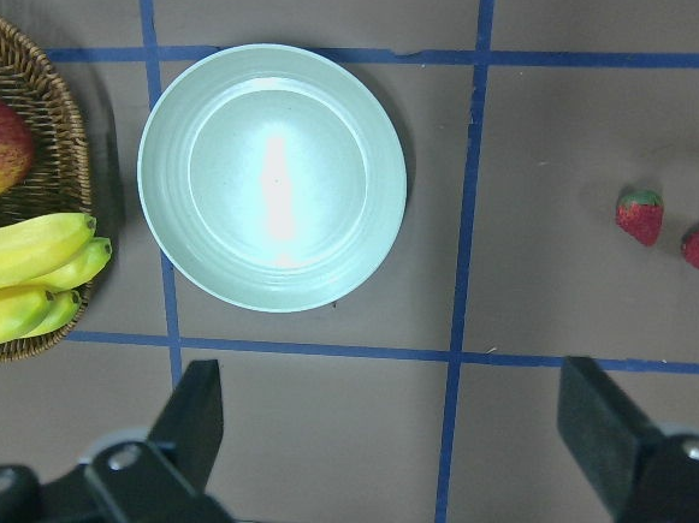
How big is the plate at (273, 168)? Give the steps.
Physical size ≈ 19.5 cm
Edges: (137, 178), (406, 178)
Size in pixels = 406 - 137 = 269 px
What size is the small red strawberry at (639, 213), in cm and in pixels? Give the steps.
Physical size ≈ 3.4 cm
Edges: (635, 237), (644, 190)
Size in pixels = √((644 - 635)² + (237 - 190)²) = 48 px
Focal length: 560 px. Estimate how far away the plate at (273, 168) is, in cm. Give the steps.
Distance from the camera = focal length · physical size / size in pixels = 560 · 19.5 / 269 = 40.6 cm
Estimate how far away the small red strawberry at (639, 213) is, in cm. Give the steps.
Distance from the camera = focal length · physical size / size in pixels = 560 · 3.4 / 48 = 39.7 cm
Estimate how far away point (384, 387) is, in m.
0.482
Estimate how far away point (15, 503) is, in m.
0.089
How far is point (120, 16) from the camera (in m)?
0.406
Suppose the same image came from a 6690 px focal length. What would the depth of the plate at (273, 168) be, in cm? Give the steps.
Distance from the camera = focal length · physical size / size in pixels = 6690 · 19.5 / 269 = 485.0 cm
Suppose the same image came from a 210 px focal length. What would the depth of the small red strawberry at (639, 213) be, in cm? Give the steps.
Distance from the camera = focal length · physical size / size in pixels = 210 · 3.4 / 48 = 14.9 cm
